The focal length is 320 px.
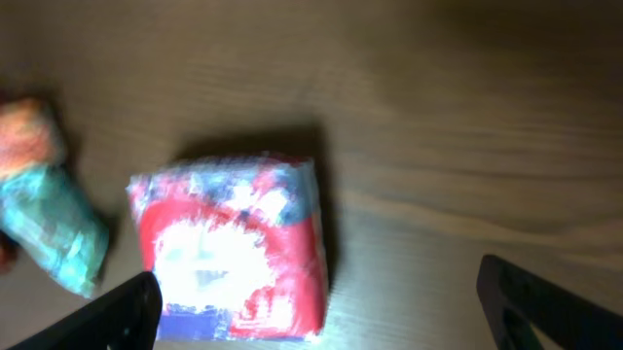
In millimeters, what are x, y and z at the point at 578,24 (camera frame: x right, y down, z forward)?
(175, -96, 202)

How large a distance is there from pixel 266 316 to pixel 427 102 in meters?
0.18

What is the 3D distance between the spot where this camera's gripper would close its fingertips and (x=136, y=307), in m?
0.05

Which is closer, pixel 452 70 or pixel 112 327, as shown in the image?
pixel 112 327

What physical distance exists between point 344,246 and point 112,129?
8.89 inches

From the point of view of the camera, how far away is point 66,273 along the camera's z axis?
0.889 ft

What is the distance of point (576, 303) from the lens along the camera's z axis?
64 millimetres

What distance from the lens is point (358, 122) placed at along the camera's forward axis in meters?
0.24

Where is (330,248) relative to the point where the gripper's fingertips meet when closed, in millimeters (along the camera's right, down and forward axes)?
(18, 25, 157)

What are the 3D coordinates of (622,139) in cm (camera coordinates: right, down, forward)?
(20.6, -2.2, 20.5)

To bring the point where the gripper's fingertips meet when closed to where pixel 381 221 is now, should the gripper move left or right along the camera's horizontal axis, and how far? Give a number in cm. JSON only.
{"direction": "right", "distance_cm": 5.6}

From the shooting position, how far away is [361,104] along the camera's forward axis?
0.770ft

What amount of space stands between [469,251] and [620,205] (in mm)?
99

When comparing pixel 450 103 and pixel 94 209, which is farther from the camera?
pixel 94 209

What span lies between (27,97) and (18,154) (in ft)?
0.22

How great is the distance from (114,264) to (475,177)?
322 millimetres

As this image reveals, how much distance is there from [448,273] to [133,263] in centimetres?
27.3

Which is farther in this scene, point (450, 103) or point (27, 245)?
point (27, 245)

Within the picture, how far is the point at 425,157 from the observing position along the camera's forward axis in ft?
0.76

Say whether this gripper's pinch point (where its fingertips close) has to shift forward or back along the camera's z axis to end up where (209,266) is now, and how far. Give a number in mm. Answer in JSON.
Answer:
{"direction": "forward", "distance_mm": 111}

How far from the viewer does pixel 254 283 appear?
0.20m

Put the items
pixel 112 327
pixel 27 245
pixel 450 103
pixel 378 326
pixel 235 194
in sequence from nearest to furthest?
pixel 112 327 → pixel 235 194 → pixel 450 103 → pixel 378 326 → pixel 27 245

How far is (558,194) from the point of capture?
21.6cm

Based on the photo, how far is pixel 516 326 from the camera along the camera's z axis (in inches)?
3.22

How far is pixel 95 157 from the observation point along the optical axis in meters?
0.28

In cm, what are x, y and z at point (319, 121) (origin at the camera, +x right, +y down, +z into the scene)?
(0.8, -4.0, 24.2)

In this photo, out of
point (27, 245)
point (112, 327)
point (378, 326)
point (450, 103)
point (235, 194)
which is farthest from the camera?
point (27, 245)
